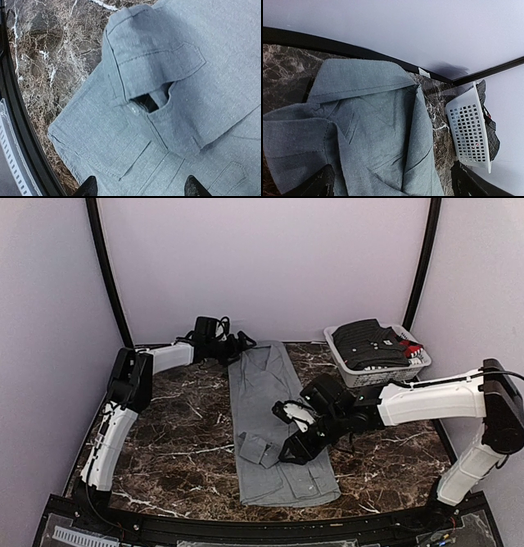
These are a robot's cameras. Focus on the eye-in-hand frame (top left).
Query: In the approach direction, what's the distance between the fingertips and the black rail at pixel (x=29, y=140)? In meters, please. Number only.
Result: 0.113
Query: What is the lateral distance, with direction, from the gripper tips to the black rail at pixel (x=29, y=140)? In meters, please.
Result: left: 0.179
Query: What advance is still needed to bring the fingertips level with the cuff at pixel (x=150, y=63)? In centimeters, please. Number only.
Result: 4.6
